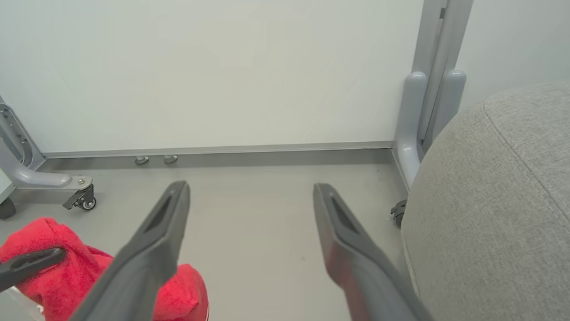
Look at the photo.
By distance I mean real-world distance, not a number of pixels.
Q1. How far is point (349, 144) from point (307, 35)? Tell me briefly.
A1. ~10.0 in

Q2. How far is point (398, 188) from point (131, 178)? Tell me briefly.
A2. ~24.9 in

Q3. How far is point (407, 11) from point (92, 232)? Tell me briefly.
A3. ~29.0 in

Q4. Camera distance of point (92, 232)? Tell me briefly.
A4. Looks like 24.3 in.

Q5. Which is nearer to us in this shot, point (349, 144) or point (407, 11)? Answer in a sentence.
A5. That's point (407, 11).

